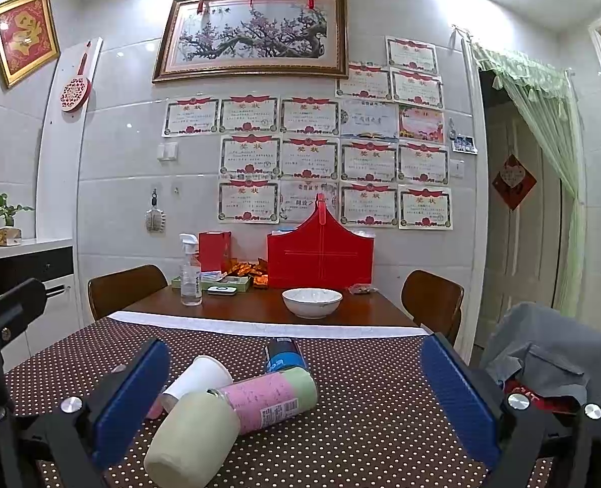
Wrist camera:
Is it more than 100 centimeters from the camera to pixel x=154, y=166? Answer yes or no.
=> yes
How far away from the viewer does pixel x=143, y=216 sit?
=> approx. 139 centimeters
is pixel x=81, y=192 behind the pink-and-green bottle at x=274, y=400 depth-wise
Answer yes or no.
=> yes
